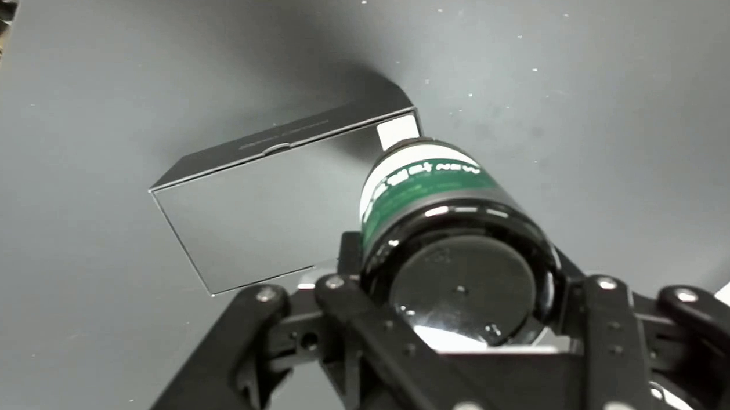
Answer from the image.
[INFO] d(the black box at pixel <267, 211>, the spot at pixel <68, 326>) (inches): 11.8
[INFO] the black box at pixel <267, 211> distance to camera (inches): 12.6
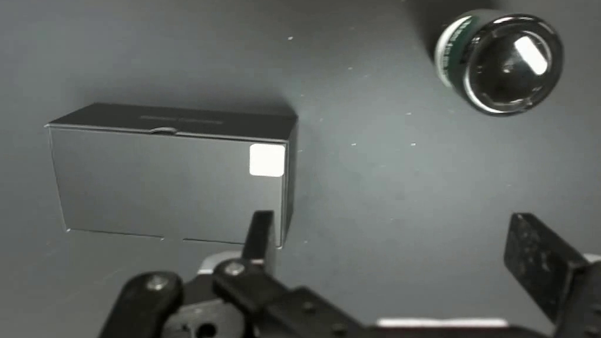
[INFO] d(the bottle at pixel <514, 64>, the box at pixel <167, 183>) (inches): 10.9
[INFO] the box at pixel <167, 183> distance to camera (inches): 14.5
